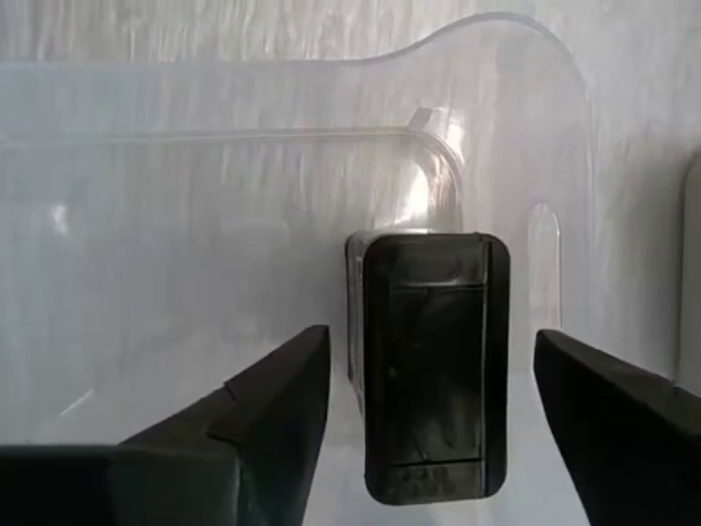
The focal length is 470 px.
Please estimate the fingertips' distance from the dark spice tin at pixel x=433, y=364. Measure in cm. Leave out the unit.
1.4
